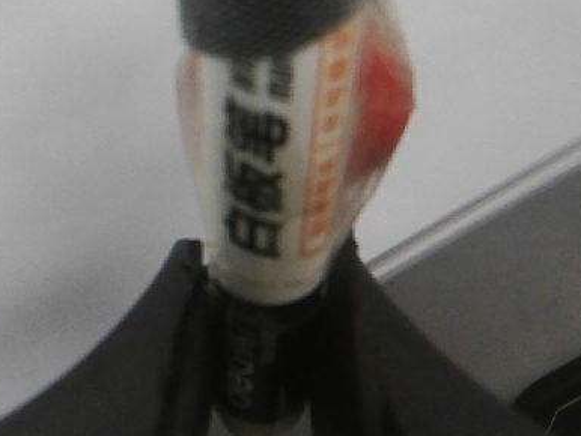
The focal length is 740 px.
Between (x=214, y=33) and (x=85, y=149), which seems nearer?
(x=214, y=33)

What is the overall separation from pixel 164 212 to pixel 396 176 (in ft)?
0.276

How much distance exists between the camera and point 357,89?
76 millimetres

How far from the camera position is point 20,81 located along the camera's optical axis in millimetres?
209

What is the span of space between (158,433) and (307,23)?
0.039 metres

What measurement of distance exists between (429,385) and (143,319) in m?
0.034

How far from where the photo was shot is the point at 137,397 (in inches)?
2.93

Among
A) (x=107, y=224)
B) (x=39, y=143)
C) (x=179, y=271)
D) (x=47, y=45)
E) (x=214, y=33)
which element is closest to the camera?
(x=214, y=33)

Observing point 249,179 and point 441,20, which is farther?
point 441,20

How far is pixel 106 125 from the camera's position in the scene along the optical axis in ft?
0.752

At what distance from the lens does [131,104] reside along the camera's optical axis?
0.227m

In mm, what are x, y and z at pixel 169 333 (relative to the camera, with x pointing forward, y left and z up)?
(89, 14, -13)

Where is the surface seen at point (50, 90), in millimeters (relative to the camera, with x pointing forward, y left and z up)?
(214, 71, 37)

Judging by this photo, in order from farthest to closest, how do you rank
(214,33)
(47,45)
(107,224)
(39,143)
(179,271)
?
1. (107,224)
2. (39,143)
3. (47,45)
4. (179,271)
5. (214,33)

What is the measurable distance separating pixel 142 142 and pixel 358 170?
162 millimetres

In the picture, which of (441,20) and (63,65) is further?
(441,20)

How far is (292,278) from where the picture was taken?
0.092m

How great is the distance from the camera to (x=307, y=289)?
9.5 cm

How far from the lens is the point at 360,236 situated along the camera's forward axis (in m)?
0.276

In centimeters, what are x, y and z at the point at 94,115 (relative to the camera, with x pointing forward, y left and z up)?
(22.5, 6.1, 3.2)

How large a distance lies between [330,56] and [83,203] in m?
0.190

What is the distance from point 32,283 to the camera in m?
0.258

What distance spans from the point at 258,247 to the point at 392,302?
0.021 meters
